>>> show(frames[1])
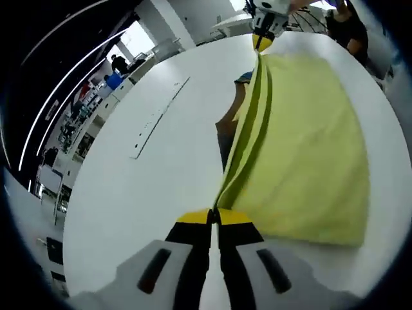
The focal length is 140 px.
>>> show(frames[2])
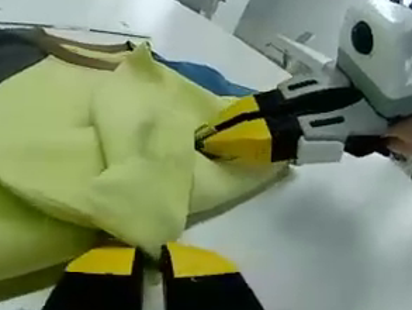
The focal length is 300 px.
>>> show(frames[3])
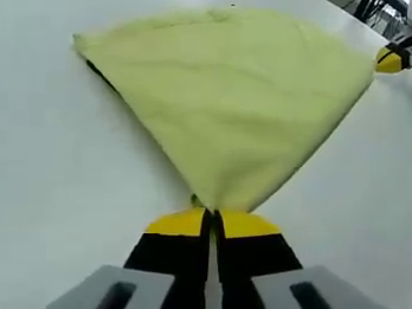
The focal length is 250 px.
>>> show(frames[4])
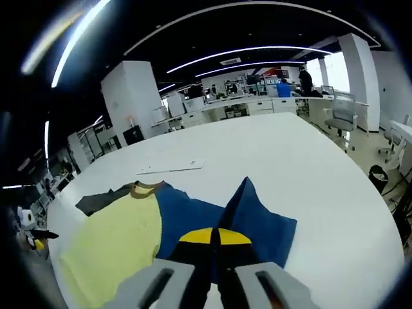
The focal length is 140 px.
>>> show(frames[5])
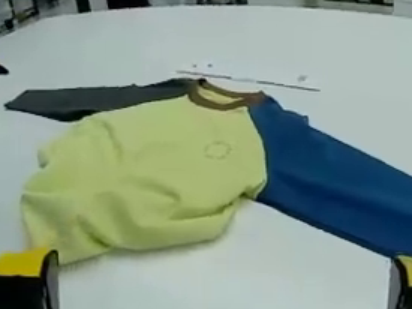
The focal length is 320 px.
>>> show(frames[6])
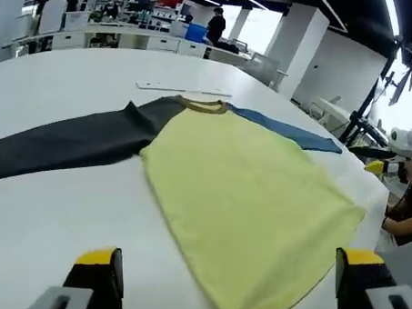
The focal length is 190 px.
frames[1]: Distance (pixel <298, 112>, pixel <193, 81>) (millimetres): 290
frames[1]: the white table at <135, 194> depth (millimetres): 208
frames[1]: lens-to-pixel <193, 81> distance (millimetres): 344
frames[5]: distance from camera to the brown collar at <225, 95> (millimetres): 518
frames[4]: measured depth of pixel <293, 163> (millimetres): 296
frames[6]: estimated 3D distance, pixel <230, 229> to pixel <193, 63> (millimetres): 836
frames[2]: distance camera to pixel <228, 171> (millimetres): 211
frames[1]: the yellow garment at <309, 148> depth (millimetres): 128
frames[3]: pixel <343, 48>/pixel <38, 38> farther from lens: pixel <343, 48>
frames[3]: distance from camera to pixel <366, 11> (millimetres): 757
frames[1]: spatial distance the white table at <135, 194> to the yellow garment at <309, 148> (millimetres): 274
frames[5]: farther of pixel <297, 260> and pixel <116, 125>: pixel <116, 125>
